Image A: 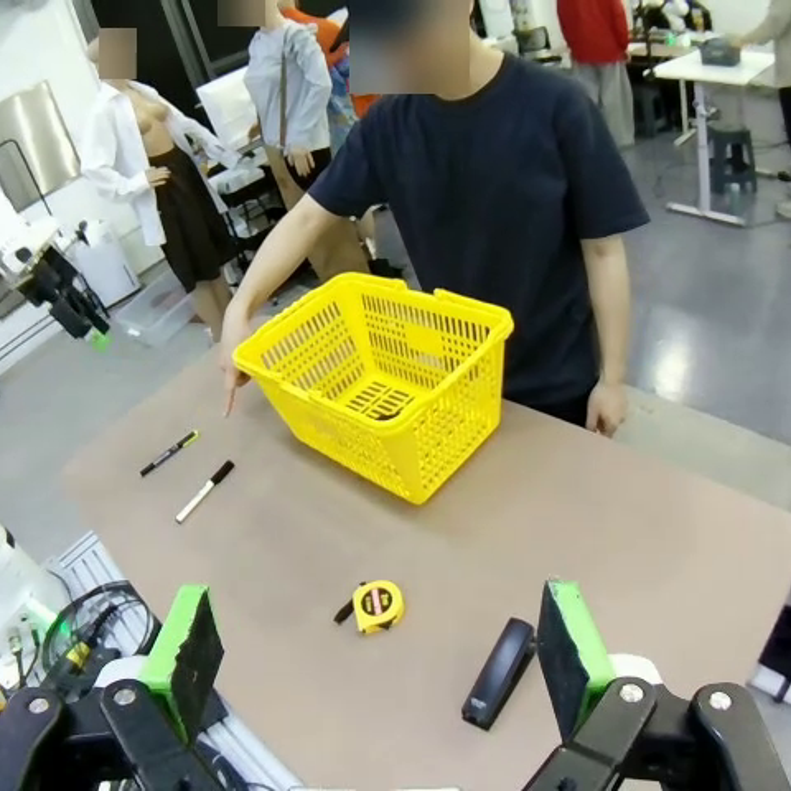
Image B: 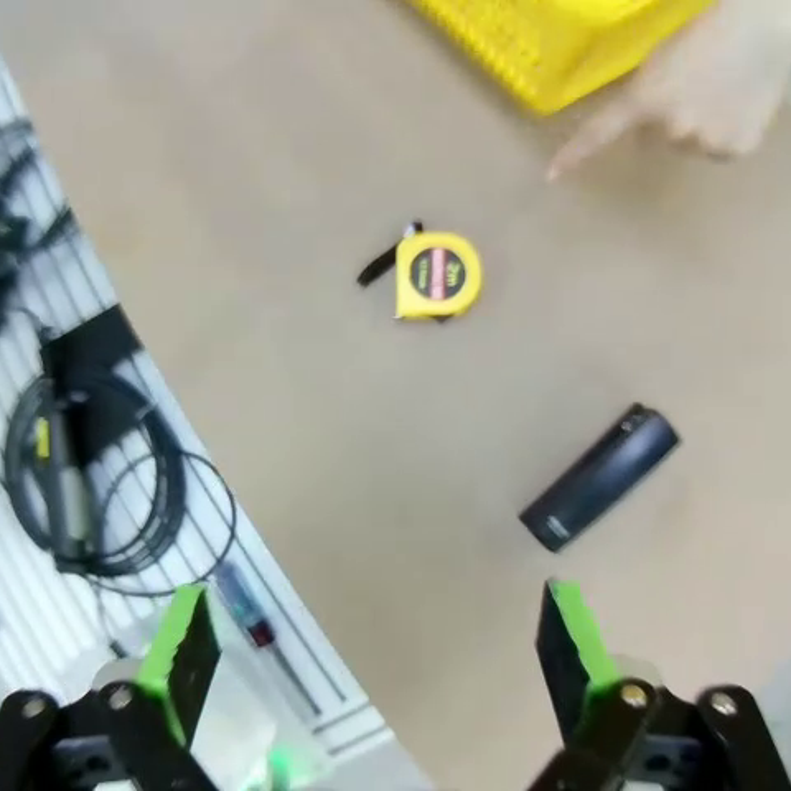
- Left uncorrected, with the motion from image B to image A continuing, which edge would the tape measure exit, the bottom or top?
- Bottom.
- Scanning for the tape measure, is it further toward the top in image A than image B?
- No.
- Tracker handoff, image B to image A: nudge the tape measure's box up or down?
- Down.
